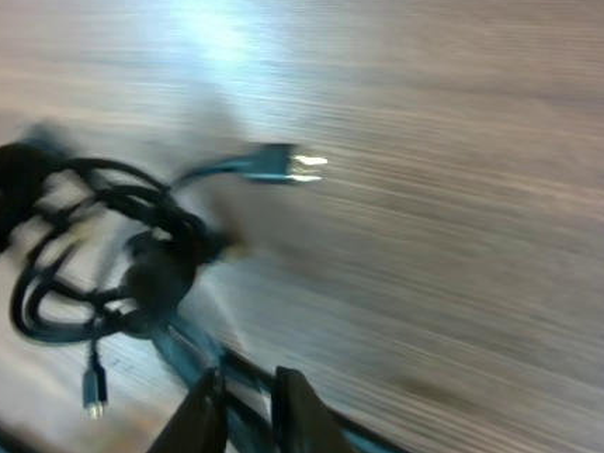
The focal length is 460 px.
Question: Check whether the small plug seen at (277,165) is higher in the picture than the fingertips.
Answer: Yes.

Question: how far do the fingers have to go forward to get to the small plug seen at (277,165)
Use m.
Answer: 0.207 metres.

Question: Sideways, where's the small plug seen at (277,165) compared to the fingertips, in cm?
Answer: Right 1.3 centimetres.

